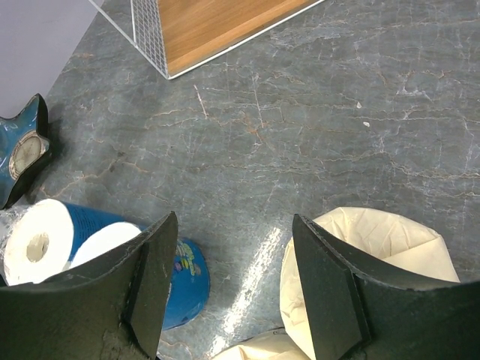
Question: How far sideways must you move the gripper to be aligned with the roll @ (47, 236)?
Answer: 21.3cm to the left

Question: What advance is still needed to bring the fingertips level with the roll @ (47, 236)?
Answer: ~8.5cm

